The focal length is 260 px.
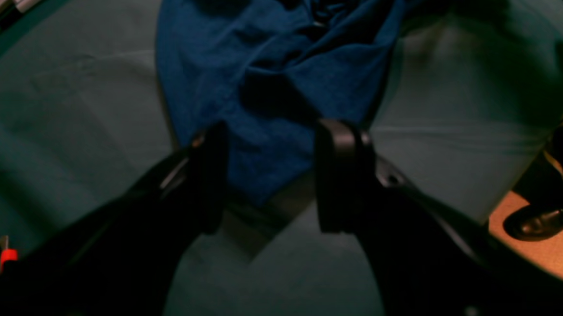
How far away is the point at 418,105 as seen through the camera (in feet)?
0.823

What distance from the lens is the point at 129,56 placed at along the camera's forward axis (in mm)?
327

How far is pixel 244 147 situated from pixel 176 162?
0.466 feet

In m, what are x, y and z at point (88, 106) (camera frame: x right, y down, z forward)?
(-0.228, -0.061, 0.307)

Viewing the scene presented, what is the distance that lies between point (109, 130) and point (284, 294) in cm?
25.3

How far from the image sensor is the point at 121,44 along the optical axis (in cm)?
33.7

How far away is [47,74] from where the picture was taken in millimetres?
339

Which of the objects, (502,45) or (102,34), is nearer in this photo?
(502,45)

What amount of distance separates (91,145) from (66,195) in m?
0.058

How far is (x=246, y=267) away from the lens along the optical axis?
0.220 metres

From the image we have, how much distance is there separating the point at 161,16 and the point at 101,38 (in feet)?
0.299

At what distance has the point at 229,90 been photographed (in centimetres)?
26.4

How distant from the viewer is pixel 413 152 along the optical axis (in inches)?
9.29

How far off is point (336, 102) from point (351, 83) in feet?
0.081

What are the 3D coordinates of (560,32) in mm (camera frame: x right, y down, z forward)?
(276, -124, 255)

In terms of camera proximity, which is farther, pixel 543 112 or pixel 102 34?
pixel 102 34

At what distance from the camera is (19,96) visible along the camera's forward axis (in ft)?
1.088

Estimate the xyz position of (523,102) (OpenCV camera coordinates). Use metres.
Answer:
(0.223, -0.051, 0.240)

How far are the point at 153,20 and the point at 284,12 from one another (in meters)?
0.179

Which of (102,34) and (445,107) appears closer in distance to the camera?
(445,107)

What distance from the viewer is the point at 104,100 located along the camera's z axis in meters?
0.307
